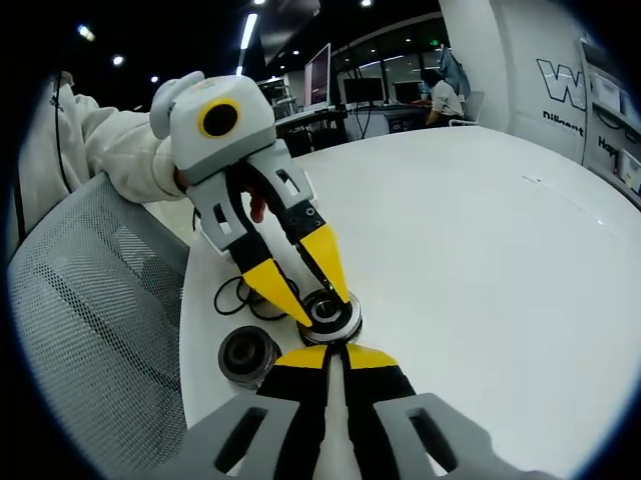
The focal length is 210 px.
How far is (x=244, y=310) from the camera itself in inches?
6.45

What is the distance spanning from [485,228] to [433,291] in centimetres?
11.0

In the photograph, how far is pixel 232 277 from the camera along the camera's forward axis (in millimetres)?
200

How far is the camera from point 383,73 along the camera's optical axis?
2.931 meters

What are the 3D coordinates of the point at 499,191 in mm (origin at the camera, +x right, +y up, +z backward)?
(253, 81, -234)

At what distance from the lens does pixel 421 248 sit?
181 mm

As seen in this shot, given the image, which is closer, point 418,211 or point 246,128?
point 246,128

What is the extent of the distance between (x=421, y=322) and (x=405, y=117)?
2152mm

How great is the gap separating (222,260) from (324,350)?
18.0cm

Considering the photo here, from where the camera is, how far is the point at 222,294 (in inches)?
7.21

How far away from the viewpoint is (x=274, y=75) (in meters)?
3.687

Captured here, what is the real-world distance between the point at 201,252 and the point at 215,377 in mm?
187

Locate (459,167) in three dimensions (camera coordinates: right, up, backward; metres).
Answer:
(0.238, 0.143, -0.318)

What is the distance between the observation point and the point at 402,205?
24.4 cm

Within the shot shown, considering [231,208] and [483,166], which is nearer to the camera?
[231,208]

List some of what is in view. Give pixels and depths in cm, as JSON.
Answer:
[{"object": "monitor", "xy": [323, 75], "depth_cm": 55.5}]

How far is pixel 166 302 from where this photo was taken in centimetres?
20.1

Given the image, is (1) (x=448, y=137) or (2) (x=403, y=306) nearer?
(2) (x=403, y=306)
